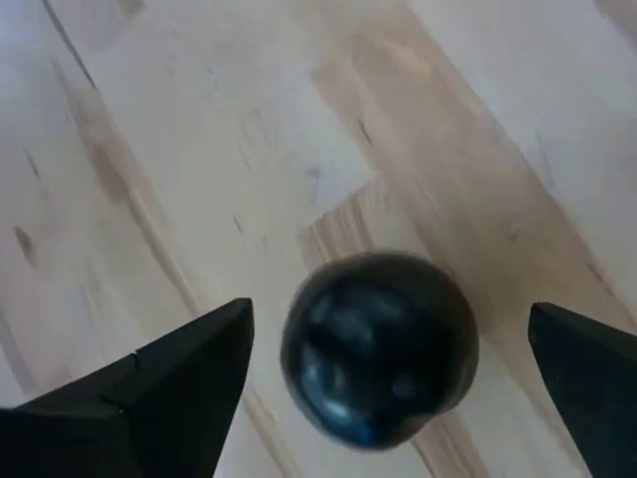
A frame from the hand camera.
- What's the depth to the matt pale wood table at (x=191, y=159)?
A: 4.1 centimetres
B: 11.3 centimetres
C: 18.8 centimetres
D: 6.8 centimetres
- C: 18.8 centimetres
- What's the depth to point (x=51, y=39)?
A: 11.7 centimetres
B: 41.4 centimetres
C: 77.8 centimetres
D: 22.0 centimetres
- D: 22.0 centimetres
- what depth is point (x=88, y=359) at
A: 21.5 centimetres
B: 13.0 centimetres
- A: 21.5 centimetres
